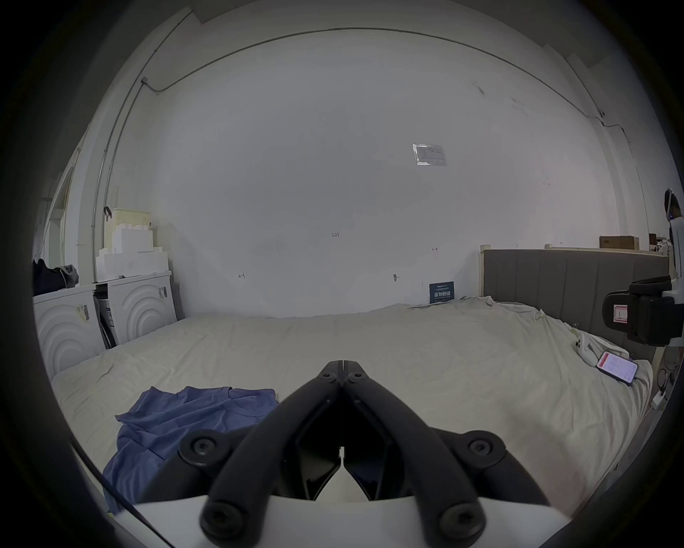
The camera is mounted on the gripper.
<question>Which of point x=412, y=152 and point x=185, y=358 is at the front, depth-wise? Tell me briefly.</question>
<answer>Point x=185, y=358 is in front.</answer>
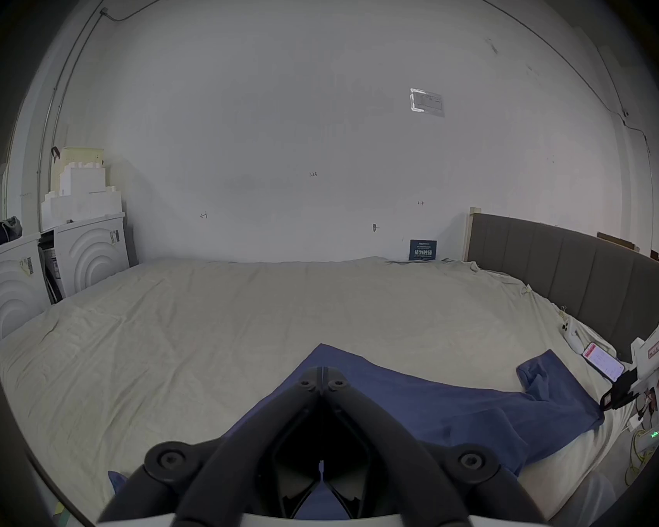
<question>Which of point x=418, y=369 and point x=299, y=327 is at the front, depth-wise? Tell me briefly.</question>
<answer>Point x=418, y=369 is in front.</answer>
